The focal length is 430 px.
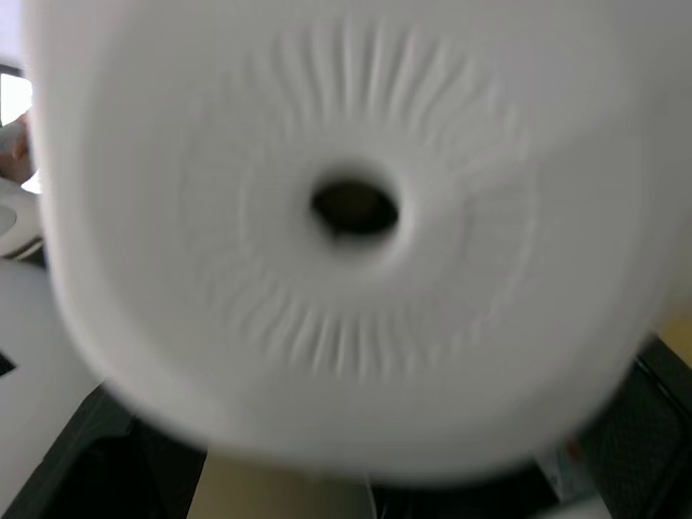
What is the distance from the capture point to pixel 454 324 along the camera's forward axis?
0.186 feet

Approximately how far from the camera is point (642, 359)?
6.5 cm

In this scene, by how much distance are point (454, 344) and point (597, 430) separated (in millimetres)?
36

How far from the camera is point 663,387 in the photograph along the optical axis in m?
0.062

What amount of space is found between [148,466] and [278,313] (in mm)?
33

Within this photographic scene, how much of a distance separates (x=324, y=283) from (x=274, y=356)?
12 millimetres

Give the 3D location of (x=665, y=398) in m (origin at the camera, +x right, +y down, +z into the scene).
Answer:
(0.047, 0.021, 0.061)

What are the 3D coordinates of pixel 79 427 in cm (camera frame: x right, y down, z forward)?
(-4.0, 2.6, 6.3)

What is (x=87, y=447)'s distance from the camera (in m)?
0.060

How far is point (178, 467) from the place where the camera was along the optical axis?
0.227 ft

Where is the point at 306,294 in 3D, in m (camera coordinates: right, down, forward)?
(-0.005, 0.005, 0.057)

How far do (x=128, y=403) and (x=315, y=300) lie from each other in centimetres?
3.4

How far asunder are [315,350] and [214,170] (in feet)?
0.086

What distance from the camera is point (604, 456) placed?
0.228 ft

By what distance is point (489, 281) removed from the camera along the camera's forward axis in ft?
0.184

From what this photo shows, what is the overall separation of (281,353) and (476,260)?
0.028m

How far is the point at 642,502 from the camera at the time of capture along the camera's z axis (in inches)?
2.45

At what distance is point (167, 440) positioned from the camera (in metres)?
0.066
